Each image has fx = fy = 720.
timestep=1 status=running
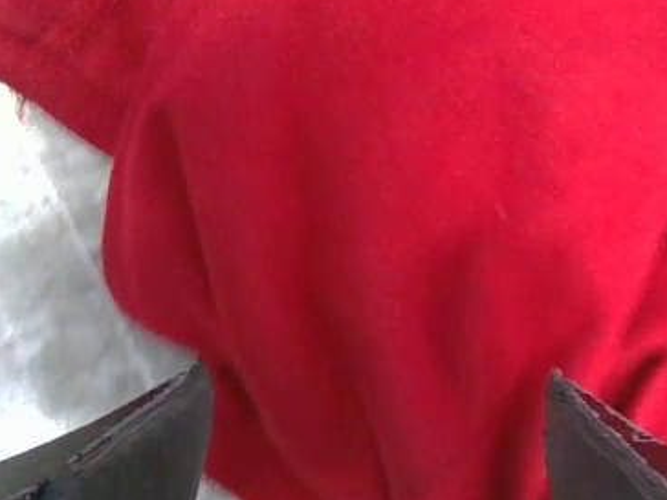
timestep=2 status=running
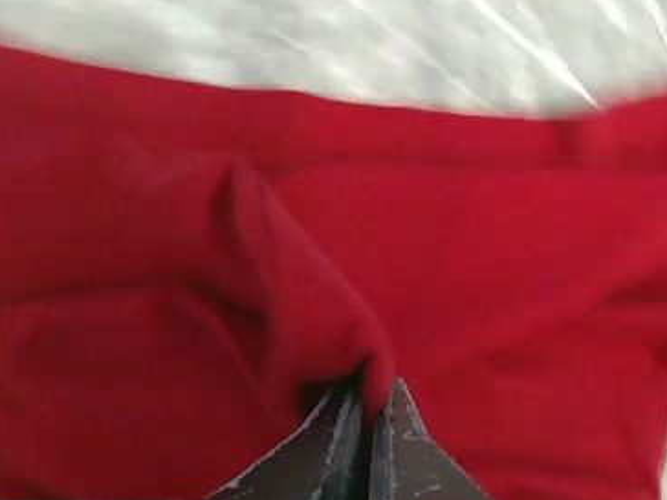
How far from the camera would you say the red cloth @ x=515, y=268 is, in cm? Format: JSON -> {"result_cm": 30.9}
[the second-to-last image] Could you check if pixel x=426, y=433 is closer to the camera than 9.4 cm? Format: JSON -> {"result": false}
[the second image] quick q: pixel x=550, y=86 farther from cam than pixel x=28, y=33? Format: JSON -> {"result": true}
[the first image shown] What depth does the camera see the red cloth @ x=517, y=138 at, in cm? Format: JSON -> {"result_cm": 15.9}
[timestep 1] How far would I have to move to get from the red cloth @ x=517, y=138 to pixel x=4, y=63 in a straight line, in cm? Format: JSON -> {"result_cm": 11.2}
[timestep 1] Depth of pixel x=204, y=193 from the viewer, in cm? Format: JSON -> {"result_cm": 15.9}
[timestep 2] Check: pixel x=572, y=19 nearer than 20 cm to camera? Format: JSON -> {"result": false}
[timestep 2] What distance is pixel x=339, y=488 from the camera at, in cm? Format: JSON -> {"result_cm": 8.6}
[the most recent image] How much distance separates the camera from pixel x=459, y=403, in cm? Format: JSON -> {"result_cm": 30.0}
